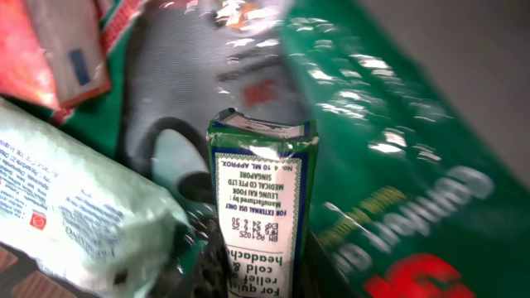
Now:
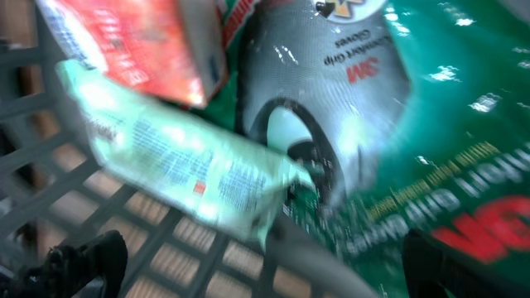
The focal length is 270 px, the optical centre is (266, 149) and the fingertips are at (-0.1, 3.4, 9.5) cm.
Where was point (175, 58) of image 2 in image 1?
[13, 36]
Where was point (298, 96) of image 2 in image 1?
[190, 118]
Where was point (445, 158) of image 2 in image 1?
[352, 204]
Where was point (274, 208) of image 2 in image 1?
[154, 260]
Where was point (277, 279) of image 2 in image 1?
out of view
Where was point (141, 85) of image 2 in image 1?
out of view
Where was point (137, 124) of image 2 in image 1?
out of view
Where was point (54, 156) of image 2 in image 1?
out of view
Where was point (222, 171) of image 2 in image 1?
[65, 196]
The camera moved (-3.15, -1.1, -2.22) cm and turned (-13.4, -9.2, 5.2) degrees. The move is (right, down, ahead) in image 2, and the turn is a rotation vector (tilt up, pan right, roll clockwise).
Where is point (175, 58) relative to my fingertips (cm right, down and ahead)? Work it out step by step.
In image 1: (13, 36)
Lens distortion: small
With the camera's turn undone = (13, 36) rotated by (13.4, 9.2, -5.2) degrees = (50, -3)
Disparity in x = 50 - 175 = -125 px
Pixels from centre = 50 - 266 = -216 px
Depth = (focal length · move right - pixels from centre · move ahead) / disparity = (270 · (-3.15) - (-216) · (-2.22)) / (-125) = (-850.5 - 479.52) / (-125) = -1330.02 / (-125) = 10.6 cm
Right of the camera = (x - centre x) · depth / focal length = (175 - 266) · 10.6 / 270 = -3.6 cm
Down from the camera = (y - centre y) · depth / focal length = (58 - 149) · 10.6 / 270 = -3.6 cm
From the fingertips = (right, down, depth) - fingertips = (-3.6, -3.6, 10.6) - (-0.1, 3.4, 9.5) = (-3.5, -7.0, 1.1) cm
Would the fingertips close on that exact spot? no
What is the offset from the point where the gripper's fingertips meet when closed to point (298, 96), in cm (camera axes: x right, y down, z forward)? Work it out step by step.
In image 1: (190, 118)
Lens distortion: small
With the camera's turn undone = (190, 118) rotated by (13.4, 9.2, -5.2) degrees = (227, 59)
Disparity in x = 227 - 298 = -71 px
Pixels from centre = 227 - 266 = -39 px
Depth = (focal length · move right - pixels from centre · move ahead) / disparity = (270 · (-3.15) - (-39) · (-2.22)) / (-71) = (-850.5 - 86.58) / (-71) = -937.08 / (-71) = 13.2 cm
Right of the camera = (x - centre x) · depth / focal length = (298 - 266) · 13.2 / 270 = 1.6 cm
Down from the camera = (y - centre y) · depth / focal length = (96 - 149) · 13.2 / 270 = -2.6 cm
From the fingertips = (right, down, depth) - fingertips = (1.6, -2.6, 13.2) - (-0.1, 3.4, 9.5) = (1.7, -6.0, 3.7) cm
Would the fingertips close on that exact spot? no
